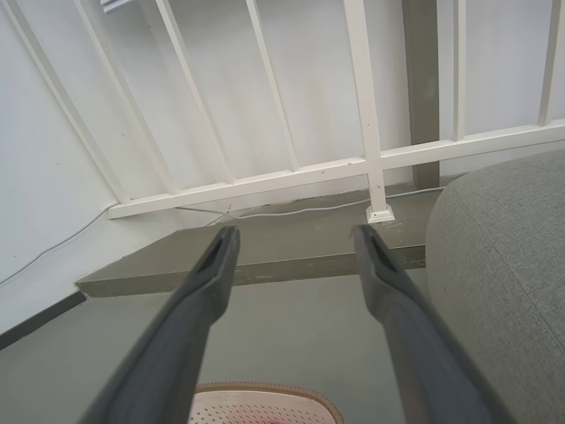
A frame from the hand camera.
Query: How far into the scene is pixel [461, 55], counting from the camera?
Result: 58.9 centimetres
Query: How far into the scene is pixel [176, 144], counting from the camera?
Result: 103.0 centimetres
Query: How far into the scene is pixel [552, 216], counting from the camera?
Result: 28.5 centimetres
